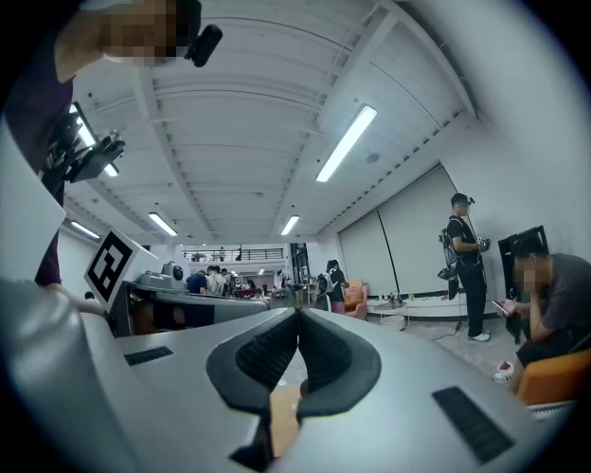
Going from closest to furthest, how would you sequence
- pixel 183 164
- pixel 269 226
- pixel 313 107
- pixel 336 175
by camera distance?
pixel 313 107 < pixel 183 164 < pixel 336 175 < pixel 269 226

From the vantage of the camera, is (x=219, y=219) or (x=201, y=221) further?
(x=219, y=219)

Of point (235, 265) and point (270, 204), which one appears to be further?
point (235, 265)

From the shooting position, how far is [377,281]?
11.246 ft

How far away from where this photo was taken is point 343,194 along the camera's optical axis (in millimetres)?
3398

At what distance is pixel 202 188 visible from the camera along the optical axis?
250.5 centimetres

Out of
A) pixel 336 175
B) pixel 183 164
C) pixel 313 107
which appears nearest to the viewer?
pixel 313 107

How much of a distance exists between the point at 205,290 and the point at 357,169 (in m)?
3.90

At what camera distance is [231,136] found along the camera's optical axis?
164.9cm

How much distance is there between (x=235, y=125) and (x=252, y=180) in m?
1.12

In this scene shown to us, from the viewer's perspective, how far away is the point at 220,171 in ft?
7.26

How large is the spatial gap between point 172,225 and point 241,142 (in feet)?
11.57

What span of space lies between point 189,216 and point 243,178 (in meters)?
2.17

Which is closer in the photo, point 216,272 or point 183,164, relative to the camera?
point 183,164

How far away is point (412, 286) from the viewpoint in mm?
2468

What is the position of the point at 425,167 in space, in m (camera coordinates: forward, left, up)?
(1.968, -2.444, 1.315)

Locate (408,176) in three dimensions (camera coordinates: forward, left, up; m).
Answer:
(2.330, -2.295, 1.225)

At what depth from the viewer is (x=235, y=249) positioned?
16.746 ft

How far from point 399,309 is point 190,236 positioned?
540.4 cm

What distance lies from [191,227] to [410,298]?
595.9 centimetres

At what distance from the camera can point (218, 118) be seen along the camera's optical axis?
4.465ft

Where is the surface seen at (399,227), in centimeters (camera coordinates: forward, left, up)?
(285.8, -238.3, 22.3)

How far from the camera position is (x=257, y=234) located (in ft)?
15.95
